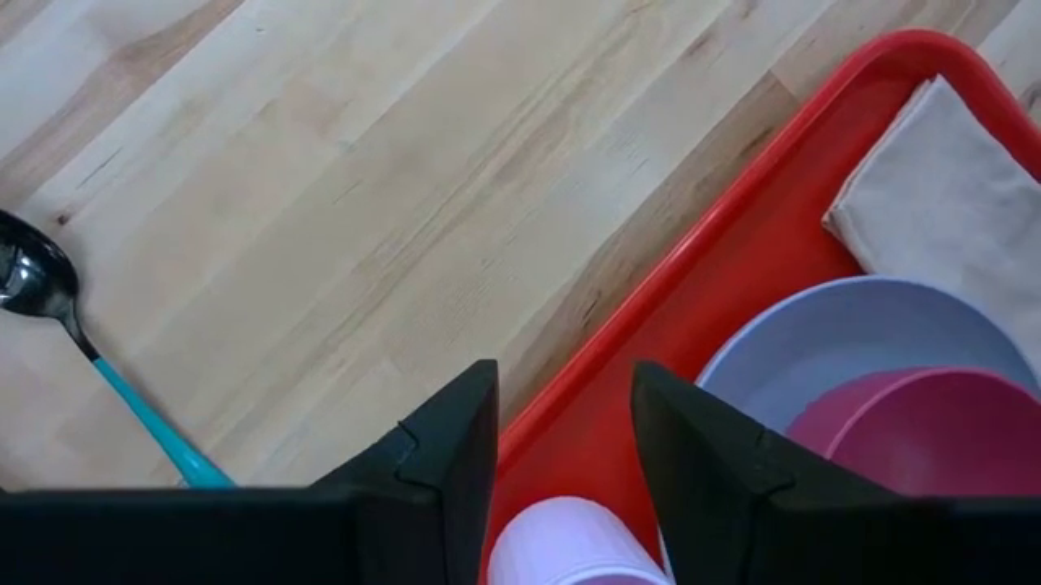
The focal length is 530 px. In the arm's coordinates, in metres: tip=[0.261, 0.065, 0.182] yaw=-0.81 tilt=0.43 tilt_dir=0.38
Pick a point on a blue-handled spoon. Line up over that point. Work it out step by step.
Blue-handled spoon: pixel (38, 270)
Going straight down, the gripper lands at: (487, 347)
Gap right in the picture ≈ -0.214 m
Gap up in the picture ≈ 0.039 m
Picture right, in the arm's axes = (cos(yaw), sin(yaw)) = (cos(-0.81), sin(-0.81)) = (0.689, -0.724)
Picture up, in the arm's axes = (-sin(yaw), cos(yaw)) = (0.724, 0.689)
Move = gap right × picture right + gap up × picture up = -0.214 × (0.689, -0.724) + 0.039 × (0.724, 0.689) = (-0.119, 0.182) m
New position = tip + move = (0.261, 0.065) + (-0.119, 0.182) = (0.142, 0.247) m
Length of the move = √((-0.119)² + 0.182²) = 0.217 m
Lined up before moving (within 0.02 m)? 0.217 ≥ 0.02, so no
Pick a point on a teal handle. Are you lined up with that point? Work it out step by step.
Teal handle: pixel (200, 472)
Going straight down, the gripper lands at: (487, 347)
Gap right in the picture ≈ -0.148 m
Gap up in the picture ≈ -0.063 m
Picture right, in the arm's axes = (cos(yaw), sin(yaw)) = (cos(-0.81), sin(-0.81)) = (0.689, -0.724)
Picture up, in the arm's axes = (-sin(yaw), cos(yaw)) = (0.724, 0.689)
Move = gap right × picture right + gap up × picture up = -0.148 × (0.689, -0.724) + (-0.063) × (0.724, 0.689) = (-0.148, 0.064) m
New position = tip + move = (0.261, 0.065) + (-0.148, 0.064) = (0.113, 0.129) m
Length of the move = √((-0.148)² + 0.064²) = 0.161 m
Lined up (within 0.02 m)? 0.161 ≥ 0.02, so no
